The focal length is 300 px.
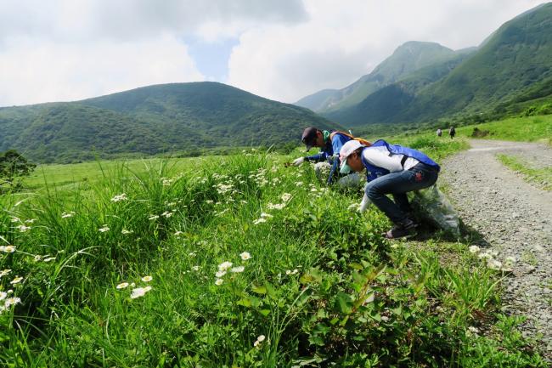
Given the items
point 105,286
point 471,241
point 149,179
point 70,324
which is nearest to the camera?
point 70,324

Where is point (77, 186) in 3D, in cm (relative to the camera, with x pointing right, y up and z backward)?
(-394, -5, -592)

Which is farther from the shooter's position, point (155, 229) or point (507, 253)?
point (155, 229)

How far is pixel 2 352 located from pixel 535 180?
38.4 ft

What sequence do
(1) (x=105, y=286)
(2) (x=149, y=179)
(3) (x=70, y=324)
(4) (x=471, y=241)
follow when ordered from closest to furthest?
(3) (x=70, y=324) → (1) (x=105, y=286) → (4) (x=471, y=241) → (2) (x=149, y=179)

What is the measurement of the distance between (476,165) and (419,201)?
10415 mm

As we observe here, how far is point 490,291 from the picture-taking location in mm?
2979

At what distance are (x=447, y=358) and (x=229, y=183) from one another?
16.8ft

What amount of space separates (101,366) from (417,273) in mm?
3373

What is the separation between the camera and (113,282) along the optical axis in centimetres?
362

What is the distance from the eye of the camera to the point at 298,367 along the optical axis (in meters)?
2.06

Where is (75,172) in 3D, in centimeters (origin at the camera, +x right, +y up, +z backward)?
(-543, 32, -805)

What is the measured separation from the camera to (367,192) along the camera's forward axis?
5086mm

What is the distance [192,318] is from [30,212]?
3839 millimetres

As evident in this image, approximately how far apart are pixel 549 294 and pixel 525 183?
7345 mm

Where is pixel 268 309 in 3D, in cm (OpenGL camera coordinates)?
(-6, -99, -235)

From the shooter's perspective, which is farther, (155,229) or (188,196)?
(188,196)

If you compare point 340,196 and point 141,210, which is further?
point 340,196

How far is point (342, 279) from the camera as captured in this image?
3246mm

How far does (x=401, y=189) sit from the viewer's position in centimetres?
492

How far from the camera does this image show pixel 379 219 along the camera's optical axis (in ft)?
17.5

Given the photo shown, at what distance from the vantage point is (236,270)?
2246mm

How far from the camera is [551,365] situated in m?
2.26
